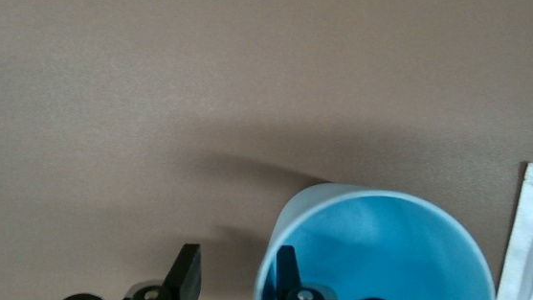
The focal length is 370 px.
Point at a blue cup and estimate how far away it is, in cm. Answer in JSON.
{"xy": [366, 242], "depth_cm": 19.7}
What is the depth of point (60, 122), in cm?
19.7
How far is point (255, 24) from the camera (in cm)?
20.0
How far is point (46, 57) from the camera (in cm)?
19.7
